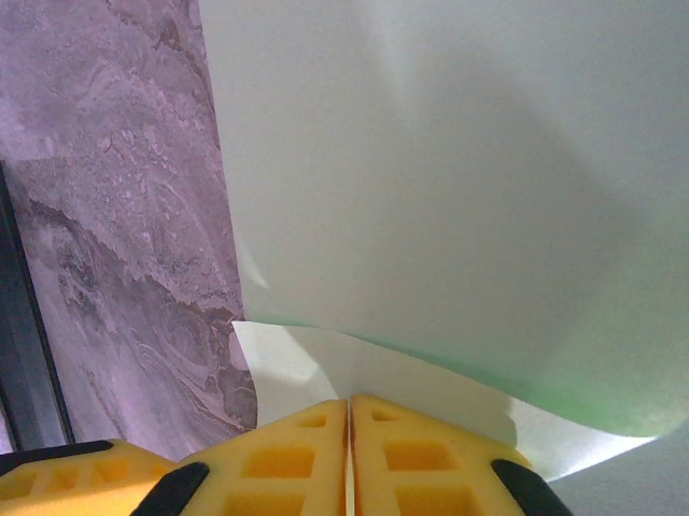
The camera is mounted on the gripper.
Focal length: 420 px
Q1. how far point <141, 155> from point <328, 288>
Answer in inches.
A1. 3.7 inches

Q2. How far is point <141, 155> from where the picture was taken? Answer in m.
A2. 0.142 metres

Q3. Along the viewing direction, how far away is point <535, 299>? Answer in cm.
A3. 6.1 centimetres

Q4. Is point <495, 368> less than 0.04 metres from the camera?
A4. no

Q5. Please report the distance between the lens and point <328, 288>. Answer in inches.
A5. 3.6 inches

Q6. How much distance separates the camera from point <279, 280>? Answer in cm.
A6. 10.4 centimetres

